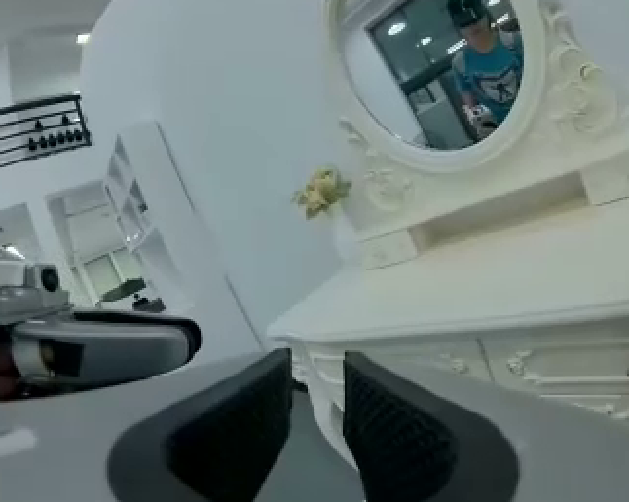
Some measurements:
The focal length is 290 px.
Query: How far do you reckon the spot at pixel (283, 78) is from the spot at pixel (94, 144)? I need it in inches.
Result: About 126.5 in.
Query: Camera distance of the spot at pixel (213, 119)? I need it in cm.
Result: About 120.3 cm.
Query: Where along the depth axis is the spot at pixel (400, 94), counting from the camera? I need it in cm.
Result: About 67.4 cm.
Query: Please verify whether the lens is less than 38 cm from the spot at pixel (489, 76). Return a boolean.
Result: False
